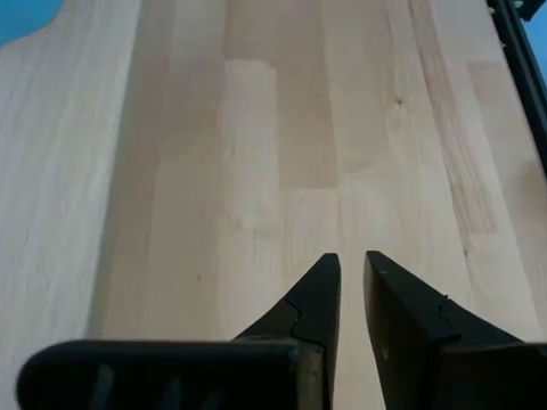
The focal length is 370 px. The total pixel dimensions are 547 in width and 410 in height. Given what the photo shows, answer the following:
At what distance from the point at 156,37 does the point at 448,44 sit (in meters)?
0.291

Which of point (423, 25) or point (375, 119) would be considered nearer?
point (375, 119)

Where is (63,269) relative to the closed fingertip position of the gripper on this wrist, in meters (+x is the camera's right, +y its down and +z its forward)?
(-0.084, -0.001, 0.008)

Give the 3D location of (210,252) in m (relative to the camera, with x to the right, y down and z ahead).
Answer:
(-0.045, 0.034, 0.271)

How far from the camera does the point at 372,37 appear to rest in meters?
0.367

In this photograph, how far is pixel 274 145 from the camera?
0.310 meters

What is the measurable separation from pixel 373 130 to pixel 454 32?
0.559 feet

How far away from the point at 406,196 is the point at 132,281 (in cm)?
21.6

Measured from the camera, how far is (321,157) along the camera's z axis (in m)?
0.307

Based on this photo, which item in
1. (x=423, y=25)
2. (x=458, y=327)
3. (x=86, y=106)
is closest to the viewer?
(x=458, y=327)

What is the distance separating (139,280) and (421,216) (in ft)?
0.710

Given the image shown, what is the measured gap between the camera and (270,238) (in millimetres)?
277

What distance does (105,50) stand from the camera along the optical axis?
153 millimetres

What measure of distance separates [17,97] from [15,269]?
65 mm

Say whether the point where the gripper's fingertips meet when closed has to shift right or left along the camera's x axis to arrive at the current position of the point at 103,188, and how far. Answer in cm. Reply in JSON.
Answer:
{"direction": "left", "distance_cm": 7.7}

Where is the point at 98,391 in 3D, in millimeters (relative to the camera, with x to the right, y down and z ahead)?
(-17, 18, 37)

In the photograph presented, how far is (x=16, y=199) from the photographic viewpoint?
0.410ft

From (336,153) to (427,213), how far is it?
9.0cm

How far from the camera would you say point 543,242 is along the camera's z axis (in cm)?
28.4

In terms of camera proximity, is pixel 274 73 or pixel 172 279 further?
pixel 274 73

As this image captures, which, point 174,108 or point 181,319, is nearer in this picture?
point 181,319

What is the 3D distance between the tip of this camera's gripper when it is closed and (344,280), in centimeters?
16.5

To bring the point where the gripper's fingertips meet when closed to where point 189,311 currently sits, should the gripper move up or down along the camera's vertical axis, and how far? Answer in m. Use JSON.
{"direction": "down", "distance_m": 0.052}

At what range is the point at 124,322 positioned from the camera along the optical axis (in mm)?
250

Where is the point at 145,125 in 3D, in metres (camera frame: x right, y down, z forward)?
(-0.103, -0.064, 0.312)

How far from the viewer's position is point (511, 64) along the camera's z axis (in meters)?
0.362

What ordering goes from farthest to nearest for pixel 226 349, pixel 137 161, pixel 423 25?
pixel 423 25 > pixel 137 161 > pixel 226 349
